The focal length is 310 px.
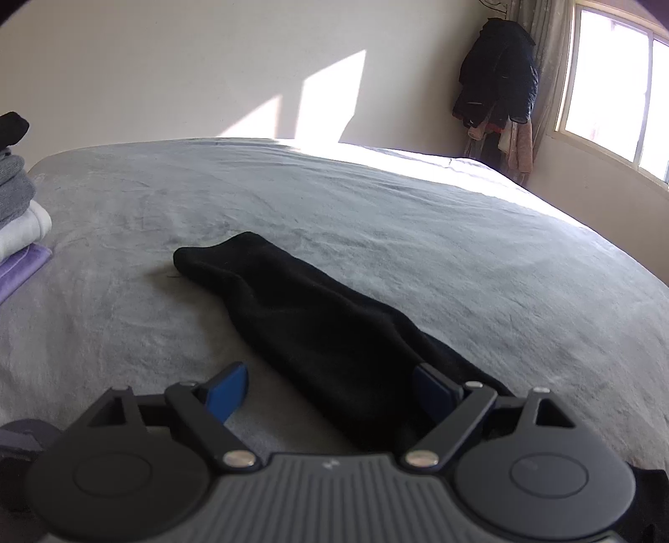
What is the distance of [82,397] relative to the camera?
12.0 centimetres

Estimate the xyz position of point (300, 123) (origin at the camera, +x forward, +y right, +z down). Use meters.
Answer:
(1.426, -0.151, -0.874)

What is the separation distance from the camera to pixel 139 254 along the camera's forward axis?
0.782 ft

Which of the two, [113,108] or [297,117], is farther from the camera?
[297,117]

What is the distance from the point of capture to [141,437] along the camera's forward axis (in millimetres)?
59

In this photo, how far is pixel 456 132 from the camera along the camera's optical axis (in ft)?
6.731

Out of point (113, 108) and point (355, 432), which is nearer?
point (355, 432)

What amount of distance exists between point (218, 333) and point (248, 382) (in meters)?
0.042

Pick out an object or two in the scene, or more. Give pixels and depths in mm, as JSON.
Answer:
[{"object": "grey bed", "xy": [460, 250], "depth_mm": 360}]

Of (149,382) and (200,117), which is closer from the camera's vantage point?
(149,382)

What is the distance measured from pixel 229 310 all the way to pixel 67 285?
14.8cm

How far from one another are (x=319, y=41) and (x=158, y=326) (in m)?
1.629

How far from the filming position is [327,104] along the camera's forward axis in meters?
1.430

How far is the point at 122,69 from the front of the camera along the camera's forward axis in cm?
80.8

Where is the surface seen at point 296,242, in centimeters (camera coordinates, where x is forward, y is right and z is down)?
(29.9, -3.3, -5.0)

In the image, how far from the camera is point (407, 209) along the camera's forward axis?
0.464 meters

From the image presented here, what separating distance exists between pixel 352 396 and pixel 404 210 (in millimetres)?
372

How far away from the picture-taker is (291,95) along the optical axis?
1.306m
